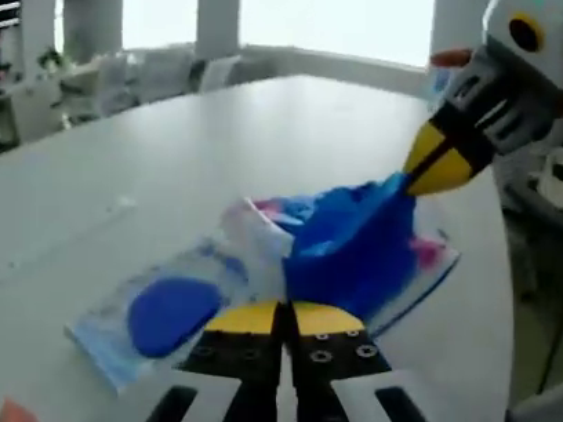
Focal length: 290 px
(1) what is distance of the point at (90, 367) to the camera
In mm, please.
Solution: 209
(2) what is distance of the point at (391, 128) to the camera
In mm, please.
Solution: 900
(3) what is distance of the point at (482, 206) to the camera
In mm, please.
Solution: 504
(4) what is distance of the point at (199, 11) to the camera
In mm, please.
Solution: 2520
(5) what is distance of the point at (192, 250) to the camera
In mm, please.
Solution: 350
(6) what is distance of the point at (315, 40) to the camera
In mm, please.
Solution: 2131
